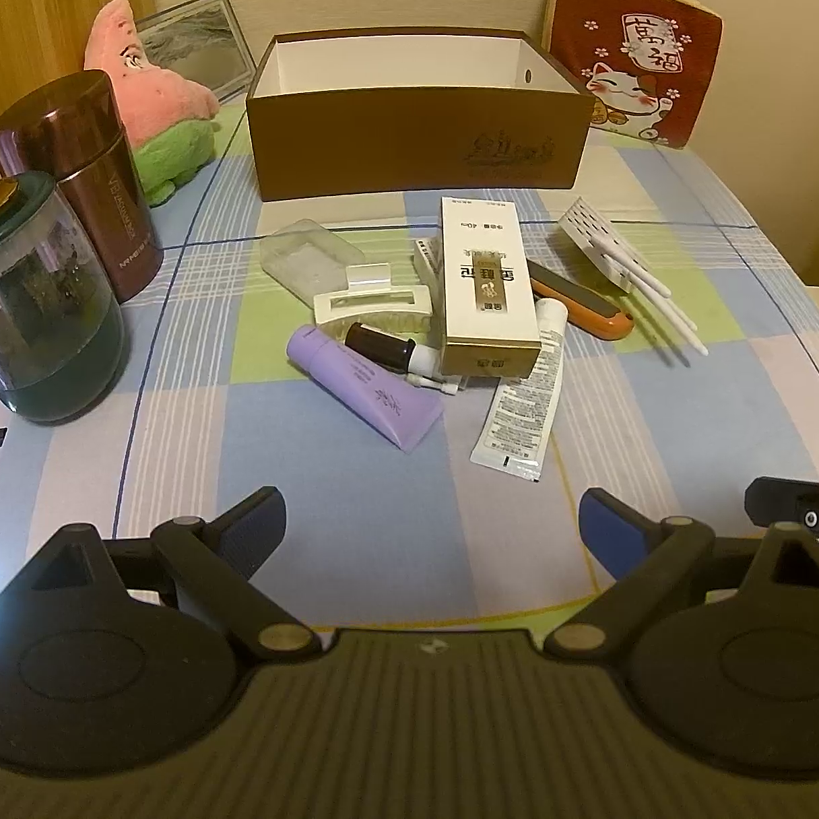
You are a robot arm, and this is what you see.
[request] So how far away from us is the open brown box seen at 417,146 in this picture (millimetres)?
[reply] About 453 mm
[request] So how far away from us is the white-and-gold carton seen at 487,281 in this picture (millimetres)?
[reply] About 323 mm
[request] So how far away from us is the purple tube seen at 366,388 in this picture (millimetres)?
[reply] About 319 mm
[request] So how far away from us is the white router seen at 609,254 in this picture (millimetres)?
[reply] About 371 mm
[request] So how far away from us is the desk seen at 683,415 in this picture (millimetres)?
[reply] About 342 mm
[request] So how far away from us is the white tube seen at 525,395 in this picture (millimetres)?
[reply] About 335 mm
